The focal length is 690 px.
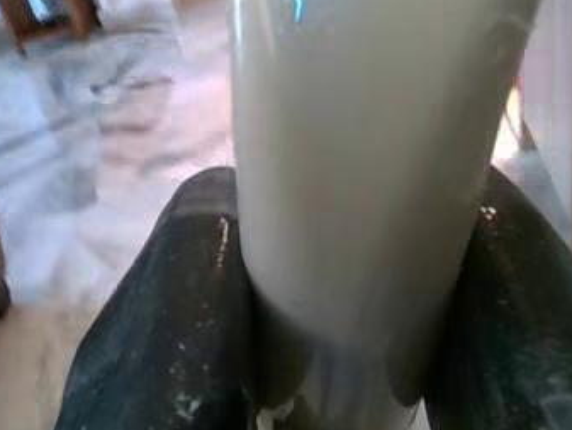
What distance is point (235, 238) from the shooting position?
7.0 cm

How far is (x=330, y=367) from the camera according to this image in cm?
7.1

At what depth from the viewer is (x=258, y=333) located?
0.235 ft

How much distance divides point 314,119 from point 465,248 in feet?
0.070

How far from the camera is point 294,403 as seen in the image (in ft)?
0.249

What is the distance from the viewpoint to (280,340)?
0.070 metres

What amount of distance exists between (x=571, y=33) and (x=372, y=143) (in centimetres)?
107.2

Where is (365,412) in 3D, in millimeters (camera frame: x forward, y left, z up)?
(76, -8, -21)

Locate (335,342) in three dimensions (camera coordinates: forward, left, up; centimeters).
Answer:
(6.8, -0.5, -1.2)

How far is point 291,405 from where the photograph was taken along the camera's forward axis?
7.6 cm

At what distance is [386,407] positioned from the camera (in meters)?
0.077

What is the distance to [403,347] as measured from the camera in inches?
2.76

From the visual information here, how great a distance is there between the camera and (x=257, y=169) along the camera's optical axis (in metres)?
0.061

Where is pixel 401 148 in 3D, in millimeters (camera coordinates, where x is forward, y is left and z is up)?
(57, -9, 5)
